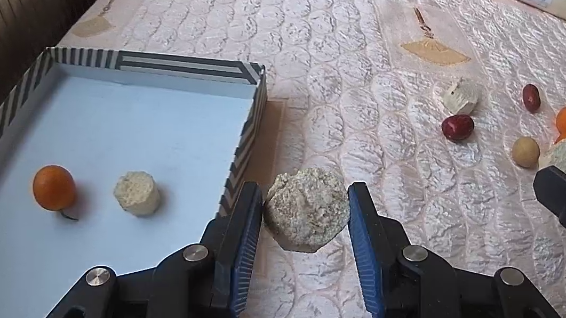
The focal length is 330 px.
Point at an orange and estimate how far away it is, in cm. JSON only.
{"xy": [53, 186], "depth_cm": 16.5}
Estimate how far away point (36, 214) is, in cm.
17.5
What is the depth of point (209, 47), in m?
0.303
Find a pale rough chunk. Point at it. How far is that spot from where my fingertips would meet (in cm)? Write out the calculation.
Where the fingertips would meet: pixel (301, 200), depth ≈ 13.1 cm
Pale rough chunk: pixel (305, 203), depth ≈ 11.3 cm
Forward = object depth − fingertip depth = 11.3 − 13.1 = -1.8 cm
Right of the fingertips ≈ 0.1 cm
Down from the fingertips ≈ -0.4 cm
Distance = √(forward² + right² + down²) = √((-1.8)² + 0.1² + (-0.4)²) = 1.8 cm
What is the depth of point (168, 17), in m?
0.336
